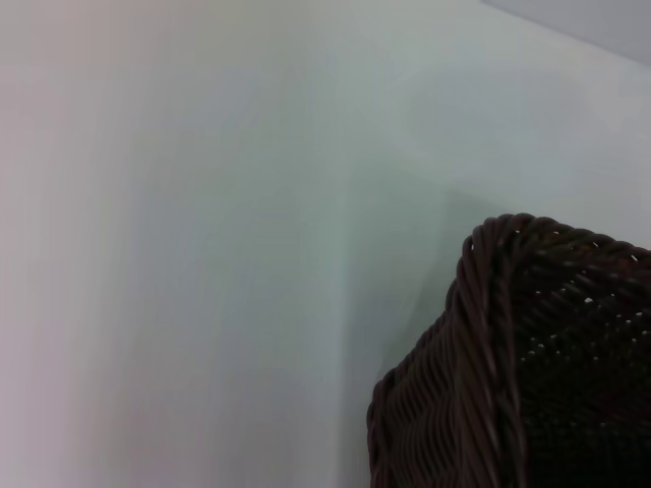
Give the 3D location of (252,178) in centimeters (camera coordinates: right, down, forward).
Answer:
(-3.6, -3.8, 34.2)

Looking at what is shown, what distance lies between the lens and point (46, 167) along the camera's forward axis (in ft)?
0.993

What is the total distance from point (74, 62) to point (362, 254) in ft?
0.607

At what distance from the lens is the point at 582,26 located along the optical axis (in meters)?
0.448

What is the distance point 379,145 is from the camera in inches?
15.21

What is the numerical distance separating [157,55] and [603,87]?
1.104 ft

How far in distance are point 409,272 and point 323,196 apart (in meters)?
0.066

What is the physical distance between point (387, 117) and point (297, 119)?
6.4 cm

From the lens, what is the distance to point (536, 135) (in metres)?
0.444

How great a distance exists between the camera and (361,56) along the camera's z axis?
40.7 cm

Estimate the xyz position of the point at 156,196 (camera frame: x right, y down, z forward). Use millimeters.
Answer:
(-83, -25, 316)

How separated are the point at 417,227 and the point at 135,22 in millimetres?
200

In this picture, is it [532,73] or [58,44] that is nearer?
[58,44]

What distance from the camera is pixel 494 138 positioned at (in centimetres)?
42.7

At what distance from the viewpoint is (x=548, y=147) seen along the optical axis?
44.4cm

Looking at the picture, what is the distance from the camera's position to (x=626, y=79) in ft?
1.599

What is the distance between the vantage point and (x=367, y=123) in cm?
38.9

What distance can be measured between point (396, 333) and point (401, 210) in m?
0.078

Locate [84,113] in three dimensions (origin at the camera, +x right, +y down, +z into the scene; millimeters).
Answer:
(-120, -68, 320)
